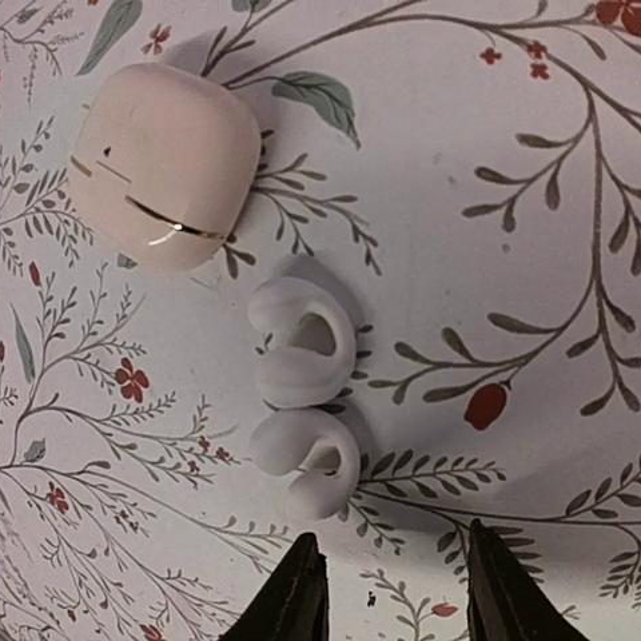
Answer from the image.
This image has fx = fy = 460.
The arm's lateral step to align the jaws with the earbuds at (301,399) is 2.0 cm left.
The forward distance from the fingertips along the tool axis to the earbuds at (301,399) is 1.4 cm.
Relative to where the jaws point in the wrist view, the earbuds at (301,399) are 3.2 cm up.
